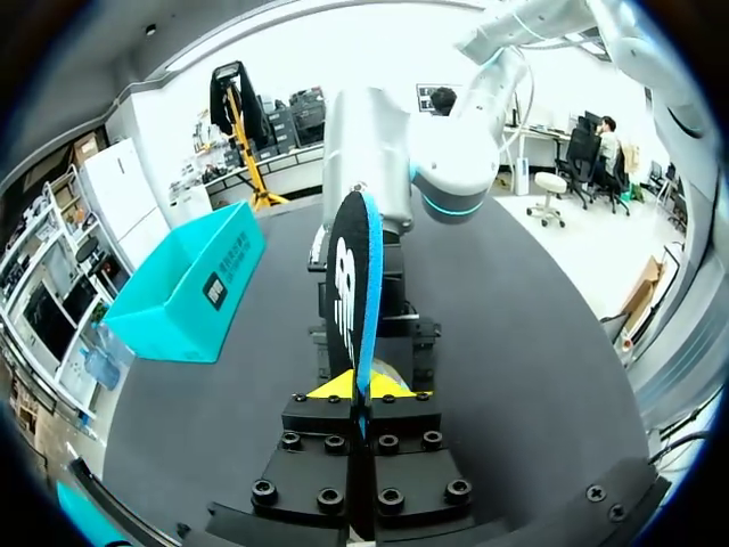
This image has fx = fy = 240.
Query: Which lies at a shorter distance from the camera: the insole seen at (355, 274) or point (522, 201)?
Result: the insole seen at (355, 274)
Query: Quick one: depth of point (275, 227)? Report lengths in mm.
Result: about 694 mm
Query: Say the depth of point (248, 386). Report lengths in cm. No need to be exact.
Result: about 30 cm
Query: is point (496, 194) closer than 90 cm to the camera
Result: no
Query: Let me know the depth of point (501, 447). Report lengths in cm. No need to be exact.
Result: about 19 cm
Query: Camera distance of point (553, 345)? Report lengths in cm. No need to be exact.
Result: about 26 cm
